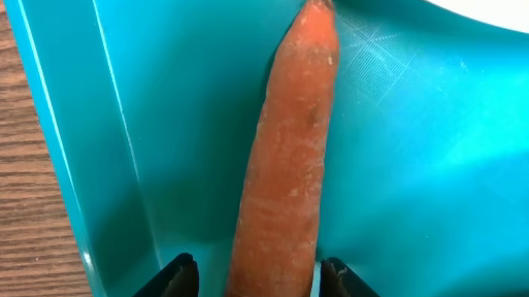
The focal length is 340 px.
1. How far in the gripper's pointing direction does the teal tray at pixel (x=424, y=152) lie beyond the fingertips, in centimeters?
1.5
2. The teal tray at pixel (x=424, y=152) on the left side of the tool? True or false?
False.
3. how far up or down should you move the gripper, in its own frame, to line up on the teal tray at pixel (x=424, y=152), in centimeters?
3.0 up
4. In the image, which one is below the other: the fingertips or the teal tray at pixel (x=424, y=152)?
The fingertips.
